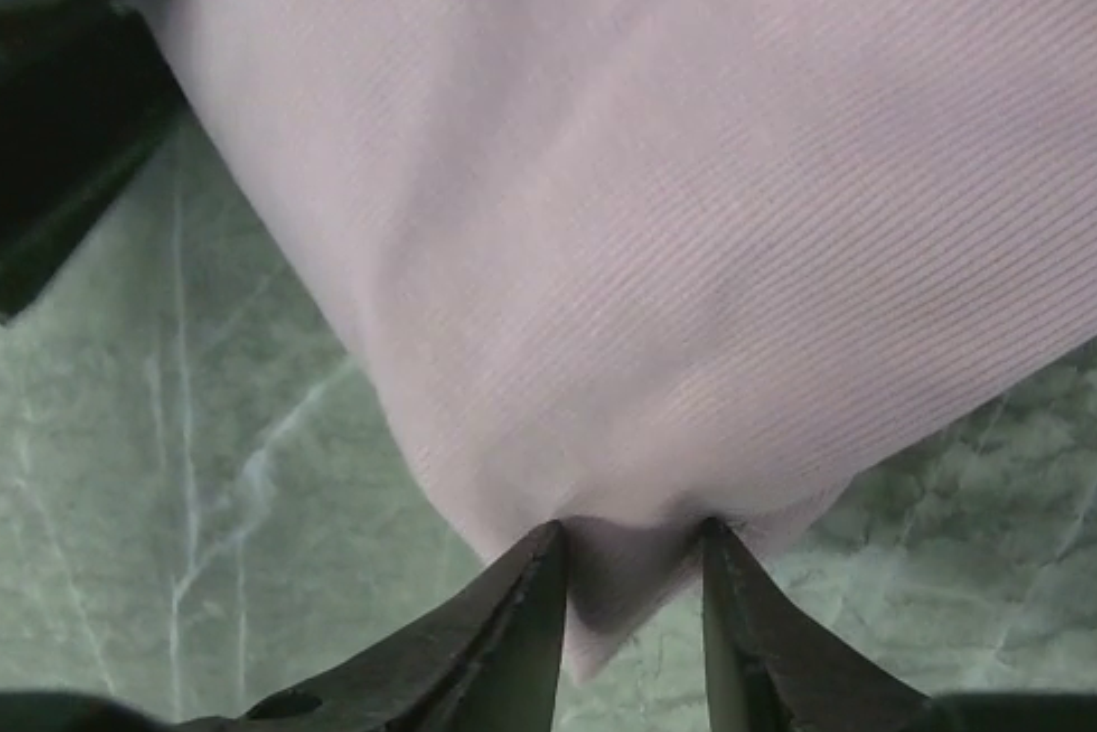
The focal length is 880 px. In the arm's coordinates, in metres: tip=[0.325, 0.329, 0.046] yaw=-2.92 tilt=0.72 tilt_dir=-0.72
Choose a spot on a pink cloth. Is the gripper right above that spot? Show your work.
Pink cloth: at (677, 209)
Going straight down, the gripper lands at: (641, 542)
Offset right in the image ≈ 0.010 m
Offset up in the image ≈ 0.056 m
Image right, in the arm's axes = (cos(yaw), sin(yaw)) = (cos(-2.92), sin(-2.92)) = (-0.976, -0.220)
Image up, in the arm's axes = (-sin(yaw), cos(yaw)) = (0.220, -0.976)
Move = offset right × image right + offset up × image up = 0.010 × (-0.976, -0.220) + 0.056 × (0.220, -0.976) = (0.003, -0.057) m
New position = tip + move = (0.325, 0.329) + (0.003, -0.057) = (0.328, 0.272) m
Length of the move = √(0.003² + (-0.057)²) = 0.057 m
Lined up (within 0.02 m)? 0.057 ≥ 0.02, so no
